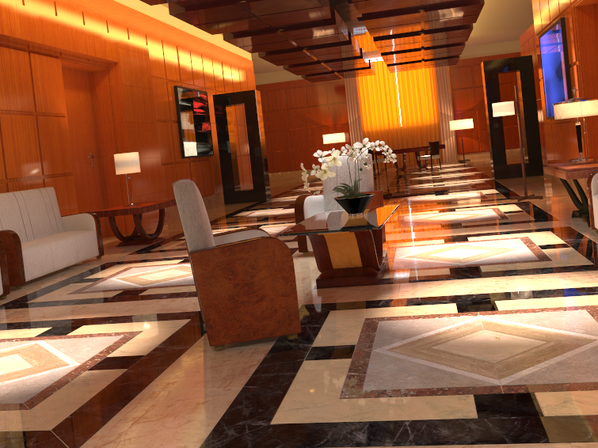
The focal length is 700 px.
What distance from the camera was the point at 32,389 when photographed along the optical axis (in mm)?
3620

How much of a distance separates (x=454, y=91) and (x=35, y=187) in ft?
65.5

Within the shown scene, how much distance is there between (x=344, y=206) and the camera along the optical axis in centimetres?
563

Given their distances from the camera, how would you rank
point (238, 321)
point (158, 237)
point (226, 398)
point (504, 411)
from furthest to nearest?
point (158, 237), point (238, 321), point (226, 398), point (504, 411)

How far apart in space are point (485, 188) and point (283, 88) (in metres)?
15.4

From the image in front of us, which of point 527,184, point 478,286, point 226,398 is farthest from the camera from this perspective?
point 527,184

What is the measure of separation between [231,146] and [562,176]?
9.83 m

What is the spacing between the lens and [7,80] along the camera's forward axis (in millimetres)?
8109

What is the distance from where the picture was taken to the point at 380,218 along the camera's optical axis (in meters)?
5.32

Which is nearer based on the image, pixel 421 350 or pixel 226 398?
pixel 226 398

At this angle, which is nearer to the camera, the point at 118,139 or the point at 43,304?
the point at 43,304

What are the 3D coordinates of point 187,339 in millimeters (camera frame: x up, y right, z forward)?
(-695, -678, 4310)

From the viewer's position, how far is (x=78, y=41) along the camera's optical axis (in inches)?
378

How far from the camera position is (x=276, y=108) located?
88.8ft

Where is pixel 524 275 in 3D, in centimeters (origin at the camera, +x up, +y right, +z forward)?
(-36, 162, 513)

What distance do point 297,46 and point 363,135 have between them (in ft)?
37.1

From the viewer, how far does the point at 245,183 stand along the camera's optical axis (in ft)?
60.6

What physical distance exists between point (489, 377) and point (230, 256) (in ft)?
4.96

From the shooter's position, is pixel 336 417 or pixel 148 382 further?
pixel 148 382

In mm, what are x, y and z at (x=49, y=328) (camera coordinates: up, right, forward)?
(-734, -1767, 5010)

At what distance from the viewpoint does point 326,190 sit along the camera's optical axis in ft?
24.0

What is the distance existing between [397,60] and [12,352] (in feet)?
55.2

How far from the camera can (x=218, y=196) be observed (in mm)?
16177
